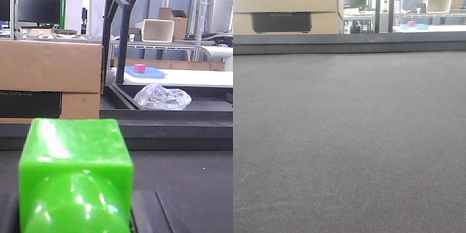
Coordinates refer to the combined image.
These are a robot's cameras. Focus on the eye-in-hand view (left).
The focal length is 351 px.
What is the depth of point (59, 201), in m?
0.086
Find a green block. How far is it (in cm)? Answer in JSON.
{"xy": [76, 163], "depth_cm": 9.4}
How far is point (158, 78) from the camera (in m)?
2.110
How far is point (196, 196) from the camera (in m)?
0.741
